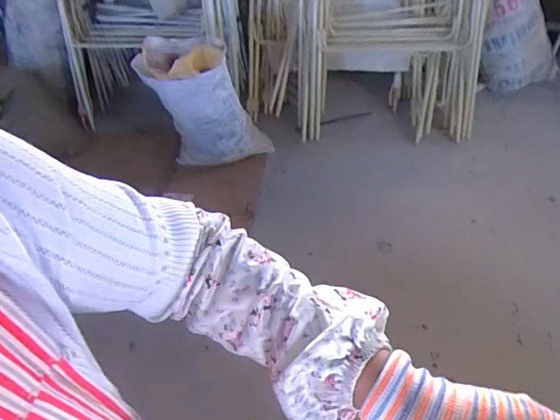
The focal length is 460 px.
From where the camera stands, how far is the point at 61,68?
7.700 ft

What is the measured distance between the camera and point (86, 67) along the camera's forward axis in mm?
2279

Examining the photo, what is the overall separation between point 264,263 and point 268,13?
2.272 meters

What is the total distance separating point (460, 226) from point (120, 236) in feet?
5.646

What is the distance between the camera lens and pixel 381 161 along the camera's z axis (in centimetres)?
192.3

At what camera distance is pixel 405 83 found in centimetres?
219.4

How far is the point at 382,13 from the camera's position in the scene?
2.181m

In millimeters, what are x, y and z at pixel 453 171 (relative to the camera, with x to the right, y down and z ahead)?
(715, -158, 1889)

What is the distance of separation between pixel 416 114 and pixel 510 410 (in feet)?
6.850

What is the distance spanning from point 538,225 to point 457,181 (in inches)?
13.52

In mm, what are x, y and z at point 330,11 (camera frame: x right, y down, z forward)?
(228, -895, 2072)

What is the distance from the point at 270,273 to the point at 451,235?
1608 millimetres

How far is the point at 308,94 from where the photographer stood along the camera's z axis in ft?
7.367

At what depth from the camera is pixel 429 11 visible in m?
2.158

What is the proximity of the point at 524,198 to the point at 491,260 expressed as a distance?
0.944ft

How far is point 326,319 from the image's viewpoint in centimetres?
30.3

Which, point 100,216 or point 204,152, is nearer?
point 100,216

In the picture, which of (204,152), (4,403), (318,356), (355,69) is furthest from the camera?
(355,69)

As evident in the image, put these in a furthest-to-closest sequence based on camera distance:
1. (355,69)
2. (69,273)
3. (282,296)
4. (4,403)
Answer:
(355,69), (282,296), (69,273), (4,403)

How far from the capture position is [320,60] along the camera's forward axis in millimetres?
2109

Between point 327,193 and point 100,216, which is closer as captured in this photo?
point 100,216

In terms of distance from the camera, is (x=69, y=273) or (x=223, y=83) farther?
(x=223, y=83)

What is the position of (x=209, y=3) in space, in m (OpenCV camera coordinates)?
(-0.329, -0.970, 2.156)
